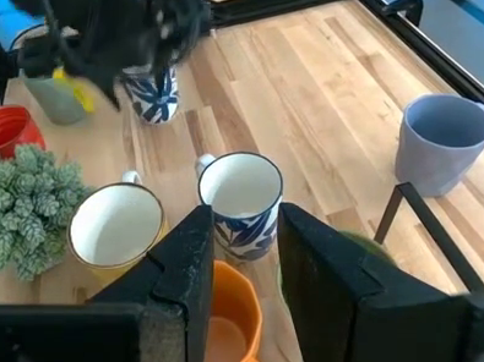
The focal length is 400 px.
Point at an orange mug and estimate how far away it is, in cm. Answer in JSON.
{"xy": [234, 318], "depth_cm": 35.9}
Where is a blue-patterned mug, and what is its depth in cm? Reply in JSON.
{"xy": [240, 177], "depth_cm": 43.0}
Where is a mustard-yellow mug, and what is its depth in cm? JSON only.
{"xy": [118, 226], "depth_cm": 41.3}
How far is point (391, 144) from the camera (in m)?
0.55
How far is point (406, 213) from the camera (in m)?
0.48
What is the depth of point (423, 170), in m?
0.45
